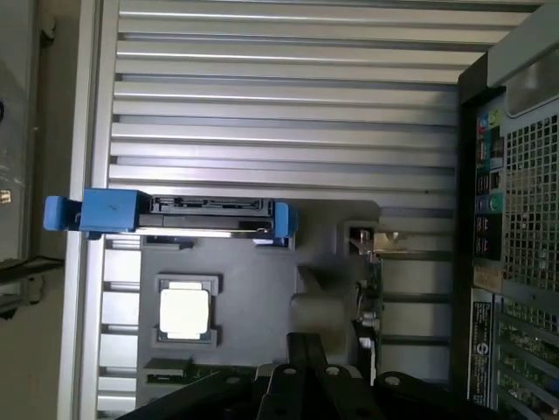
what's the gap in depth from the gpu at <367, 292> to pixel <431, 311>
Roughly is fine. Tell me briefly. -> Around 6cm deeper.
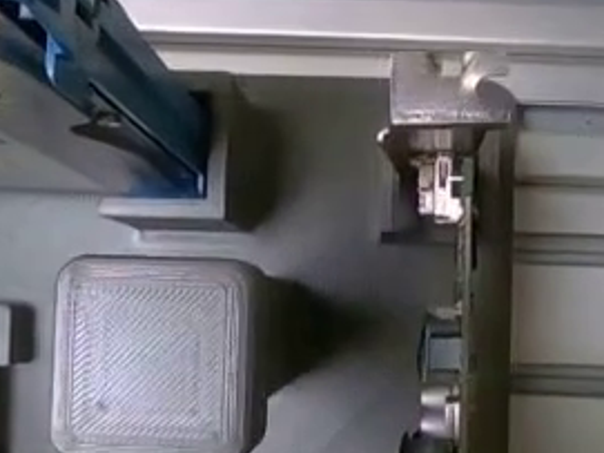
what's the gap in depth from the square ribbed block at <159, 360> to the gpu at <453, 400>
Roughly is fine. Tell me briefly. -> Around 6cm deeper.
